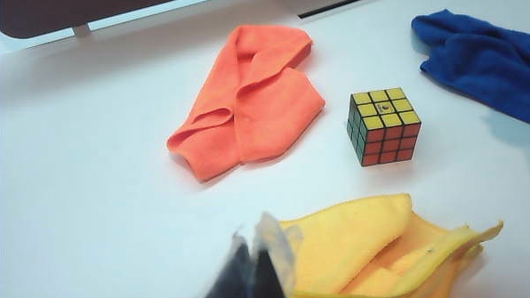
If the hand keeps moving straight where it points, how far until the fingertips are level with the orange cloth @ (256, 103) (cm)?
36.5 centimeters
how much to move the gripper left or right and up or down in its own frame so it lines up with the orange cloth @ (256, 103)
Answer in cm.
3.6 centimeters to the left; 16.3 centimeters down
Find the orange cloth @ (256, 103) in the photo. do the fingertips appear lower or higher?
lower
